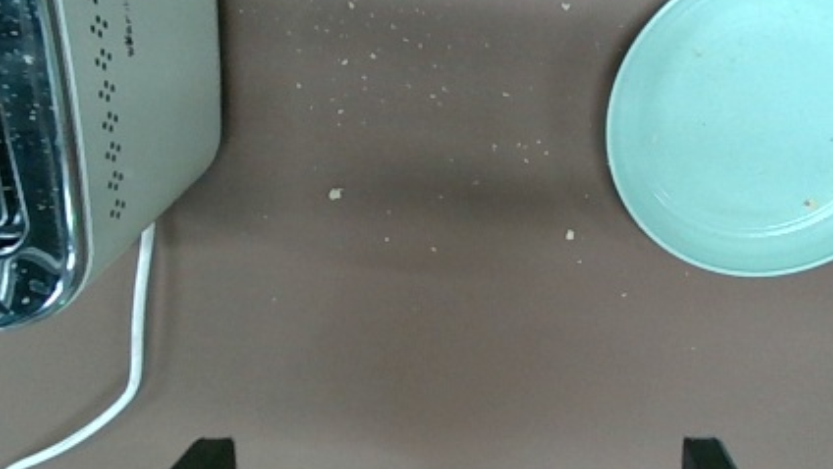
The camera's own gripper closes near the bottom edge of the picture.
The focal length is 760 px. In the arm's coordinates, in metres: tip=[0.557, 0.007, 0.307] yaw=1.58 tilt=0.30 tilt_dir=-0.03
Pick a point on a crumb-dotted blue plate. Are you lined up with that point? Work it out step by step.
Crumb-dotted blue plate: at (780, 101)
Where the gripper would land: (495, 71)
Offset right in the picture ≈ 0.172 m
Offset up in the picture ≈ -0.022 m
Picture right, in the arm's axes = (cos(yaw), sin(yaw)) = (cos(1.58), sin(1.58)) = (-0.009, 1.000)
Picture up, in the arm's axes = (-sin(yaw), cos(yaw)) = (-1.000, -0.009)
Move = offset right × picture right + offset up × picture up = 0.172 × (-0.009, 1.000) + (-0.022) × (-1.000, -0.009) = (0.020, 0.172) m
Goal = tip + move = (0.557, 0.007) + (0.020, 0.172) = (0.577, 0.179) m
Distance to move = √(0.020² + 0.172²) = 0.173 m
Lined up (within 0.02 m)? 0.173 ≥ 0.02, so no
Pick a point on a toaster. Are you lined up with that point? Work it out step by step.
Toaster: at (46, 20)
Where the gripper would land: (495, 71)
Offset right in the picture ≈ -0.153 m
Offset up in the picture ≈ 0.070 m
Picture right, in the arm's axes = (cos(yaw), sin(yaw)) = (cos(1.58), sin(1.58)) = (-0.009, 1.000)
Picture up, in the arm's axes = (-sin(yaw), cos(yaw)) = (-1.000, -0.009)
Move = offset right × picture right + offset up × picture up = -0.153 × (-0.009, 1.000) + 0.070 × (-1.000, -0.009) = (-0.069, -0.154) m
Goal = tip + move = (0.557, 0.007) + (-0.069, -0.154) = (0.488, -0.147) m
Distance to move = √((-0.069)² + (-0.154)²) = 0.169 m
Lined up (within 0.02 m)? 0.169 ≥ 0.02, so no
